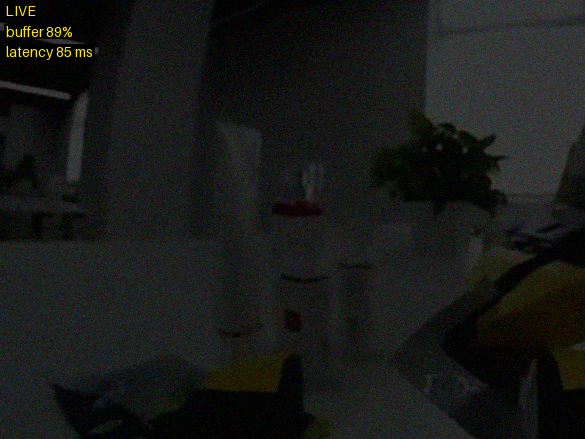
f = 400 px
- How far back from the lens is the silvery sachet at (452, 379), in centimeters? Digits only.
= 10
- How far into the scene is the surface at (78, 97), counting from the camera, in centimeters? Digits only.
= 440
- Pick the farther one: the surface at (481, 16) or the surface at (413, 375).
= surface at (481, 16)
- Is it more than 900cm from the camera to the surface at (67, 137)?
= no
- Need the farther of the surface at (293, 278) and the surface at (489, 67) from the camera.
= surface at (489, 67)
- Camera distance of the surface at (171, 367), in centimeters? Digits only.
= 29
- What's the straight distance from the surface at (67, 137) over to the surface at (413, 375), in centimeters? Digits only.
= 535
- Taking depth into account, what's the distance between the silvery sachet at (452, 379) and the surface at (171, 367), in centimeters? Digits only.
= 24
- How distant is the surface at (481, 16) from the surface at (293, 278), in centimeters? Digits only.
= 263
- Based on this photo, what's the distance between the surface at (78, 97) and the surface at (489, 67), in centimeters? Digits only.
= 458
